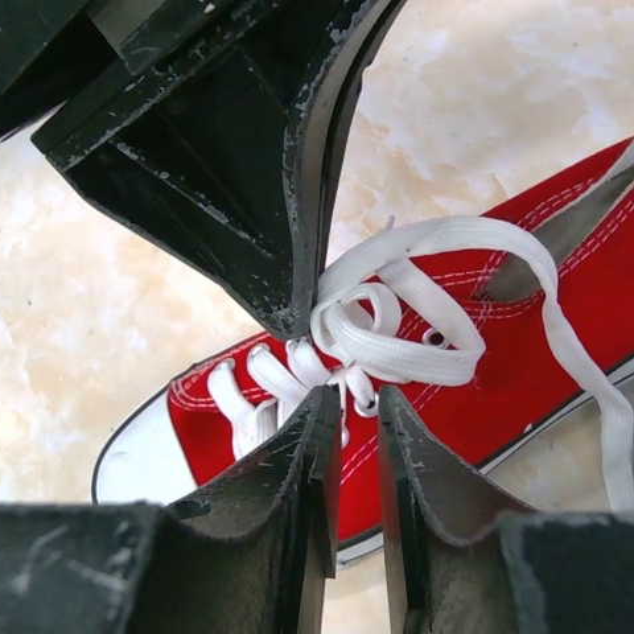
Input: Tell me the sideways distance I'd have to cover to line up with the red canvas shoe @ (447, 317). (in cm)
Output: Right by 2.6 cm.
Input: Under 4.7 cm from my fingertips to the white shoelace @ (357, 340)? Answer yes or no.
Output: Yes.
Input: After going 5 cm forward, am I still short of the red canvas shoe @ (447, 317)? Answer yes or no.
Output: No.
